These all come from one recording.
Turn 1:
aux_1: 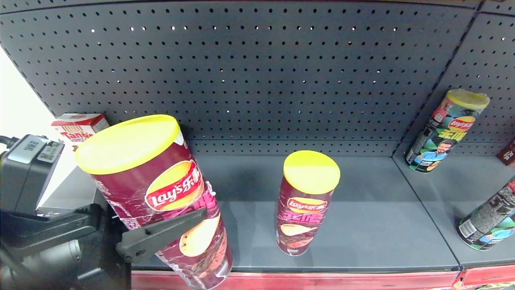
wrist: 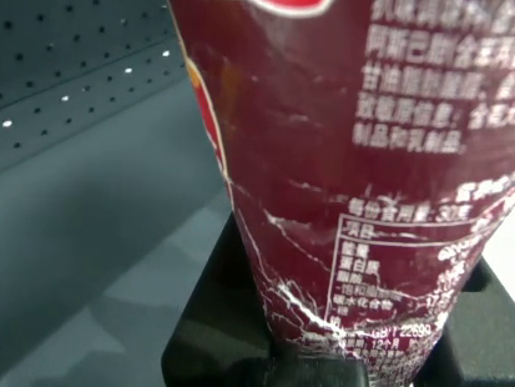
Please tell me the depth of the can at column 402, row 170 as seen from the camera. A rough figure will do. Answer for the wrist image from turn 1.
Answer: 4 cm
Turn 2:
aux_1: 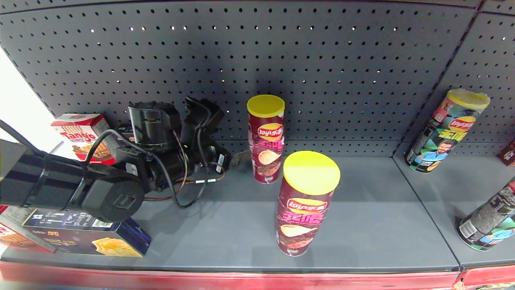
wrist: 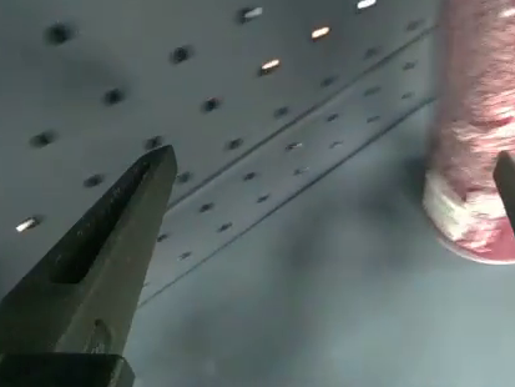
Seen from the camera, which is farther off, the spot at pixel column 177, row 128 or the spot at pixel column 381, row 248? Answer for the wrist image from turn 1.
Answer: the spot at pixel column 177, row 128
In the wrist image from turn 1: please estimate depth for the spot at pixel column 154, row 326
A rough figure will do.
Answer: 29 cm
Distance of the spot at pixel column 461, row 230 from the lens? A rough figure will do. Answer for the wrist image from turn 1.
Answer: 5 cm
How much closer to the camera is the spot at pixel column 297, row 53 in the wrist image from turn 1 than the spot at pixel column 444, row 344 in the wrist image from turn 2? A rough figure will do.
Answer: 14 cm
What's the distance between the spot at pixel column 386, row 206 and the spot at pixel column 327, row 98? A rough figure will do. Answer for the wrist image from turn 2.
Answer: 7 cm
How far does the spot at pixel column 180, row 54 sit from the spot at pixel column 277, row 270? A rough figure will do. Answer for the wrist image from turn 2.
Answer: 12 cm
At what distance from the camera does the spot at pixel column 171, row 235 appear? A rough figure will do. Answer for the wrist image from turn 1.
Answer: 34 cm
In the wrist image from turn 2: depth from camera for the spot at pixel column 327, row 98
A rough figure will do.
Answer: 18 cm
